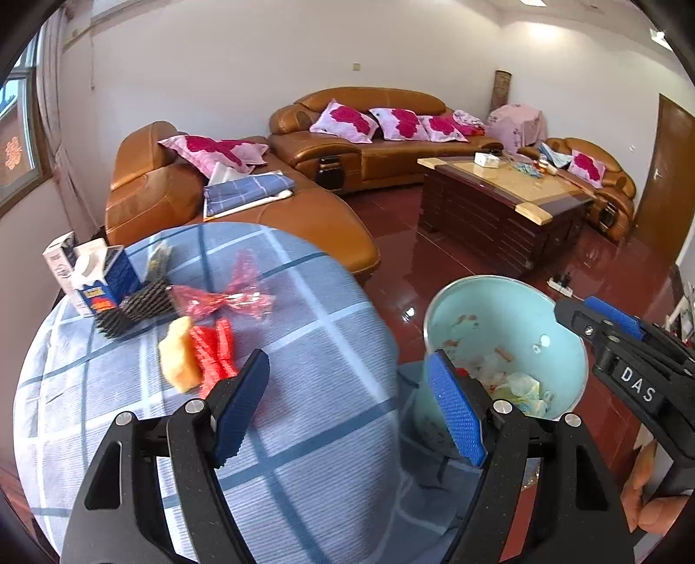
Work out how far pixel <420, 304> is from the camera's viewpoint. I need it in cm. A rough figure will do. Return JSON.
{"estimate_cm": 115}
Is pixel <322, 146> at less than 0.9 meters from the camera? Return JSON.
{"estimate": false}
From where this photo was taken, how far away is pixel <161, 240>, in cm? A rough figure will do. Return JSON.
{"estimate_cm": 39}
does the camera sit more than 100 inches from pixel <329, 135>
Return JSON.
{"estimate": false}
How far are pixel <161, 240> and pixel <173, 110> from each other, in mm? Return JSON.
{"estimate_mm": 2185}
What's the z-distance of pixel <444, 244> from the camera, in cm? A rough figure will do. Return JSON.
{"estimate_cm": 149}
